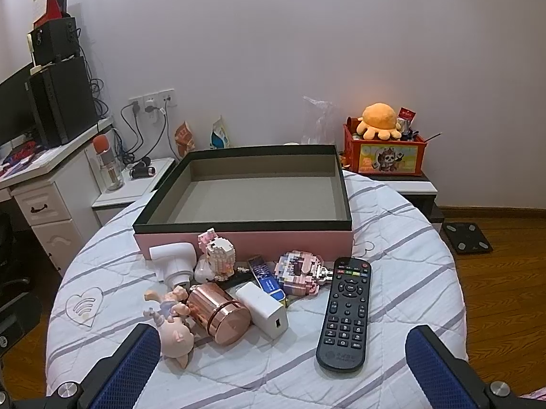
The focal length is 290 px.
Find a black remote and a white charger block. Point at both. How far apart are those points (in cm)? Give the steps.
Black remote: pixel (346, 314), depth ≈ 28.2 cm
White charger block: pixel (270, 316), depth ≈ 26.5 cm
Offset across the image ≈ 7.5 cm
Depth offset = 28.2 - 26.5 = 1.7 cm
Straight-line distance = sqrt(offset across the image^2 + depth offset^2) = sqrt(7.5^2 + 1.7^2) = 7.7 cm
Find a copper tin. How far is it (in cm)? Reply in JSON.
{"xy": [223, 311], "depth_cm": 26.7}
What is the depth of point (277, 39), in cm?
100.7
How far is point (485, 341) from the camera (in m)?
0.944
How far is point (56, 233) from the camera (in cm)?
100.2
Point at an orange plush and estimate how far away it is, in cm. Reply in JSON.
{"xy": [379, 120], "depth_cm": 105.3}
